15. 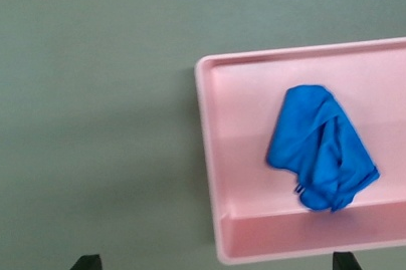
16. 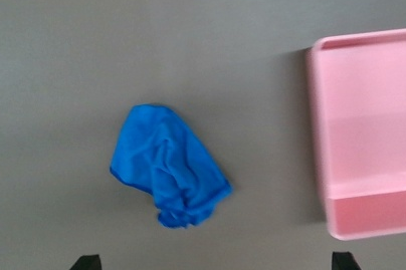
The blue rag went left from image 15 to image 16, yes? Yes
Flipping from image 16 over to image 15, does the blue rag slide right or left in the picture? Right
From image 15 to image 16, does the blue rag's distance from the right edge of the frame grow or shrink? Grow
